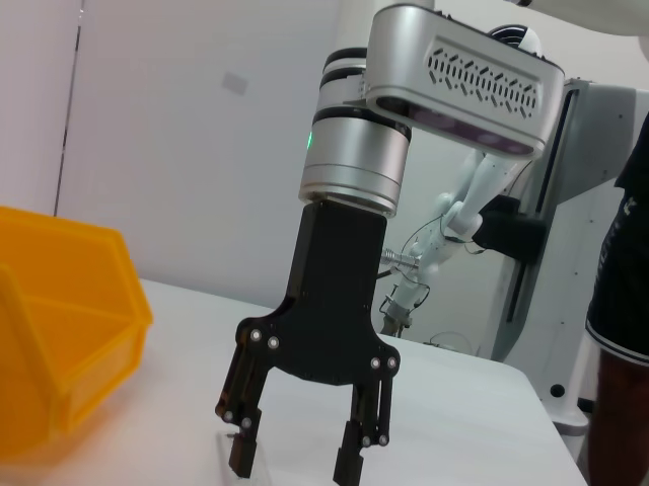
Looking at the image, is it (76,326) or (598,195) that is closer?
(76,326)

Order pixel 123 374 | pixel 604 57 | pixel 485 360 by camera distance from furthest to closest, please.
pixel 604 57, pixel 485 360, pixel 123 374

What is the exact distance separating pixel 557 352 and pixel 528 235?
38.8 centimetres

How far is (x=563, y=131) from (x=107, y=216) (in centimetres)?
148.6

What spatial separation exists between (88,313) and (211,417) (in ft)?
0.38

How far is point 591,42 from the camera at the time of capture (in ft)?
7.83

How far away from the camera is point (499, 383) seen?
64.3cm

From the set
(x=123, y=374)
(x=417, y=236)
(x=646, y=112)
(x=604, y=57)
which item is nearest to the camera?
(x=123, y=374)

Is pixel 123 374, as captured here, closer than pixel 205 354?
Yes

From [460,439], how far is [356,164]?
0.29 m

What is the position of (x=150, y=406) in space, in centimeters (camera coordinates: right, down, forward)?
(-12.0, 11.6, 44.7)

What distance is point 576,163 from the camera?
1.83 m

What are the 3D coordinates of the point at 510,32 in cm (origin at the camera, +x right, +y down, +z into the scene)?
(58.0, -64.2, 187.4)

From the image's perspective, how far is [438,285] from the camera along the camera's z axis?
2273mm

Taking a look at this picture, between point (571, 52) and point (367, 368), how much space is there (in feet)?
7.93

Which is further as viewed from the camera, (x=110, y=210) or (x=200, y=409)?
(x=110, y=210)

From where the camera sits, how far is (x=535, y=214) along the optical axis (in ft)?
6.23

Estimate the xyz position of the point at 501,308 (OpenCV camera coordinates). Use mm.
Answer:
(598, 204, 2017)

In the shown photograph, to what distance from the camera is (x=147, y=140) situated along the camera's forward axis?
766 mm

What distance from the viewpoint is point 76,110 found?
2.514 ft

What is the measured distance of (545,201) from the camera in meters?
1.88

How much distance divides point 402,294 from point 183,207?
1.27 metres

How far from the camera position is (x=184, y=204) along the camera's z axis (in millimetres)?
777
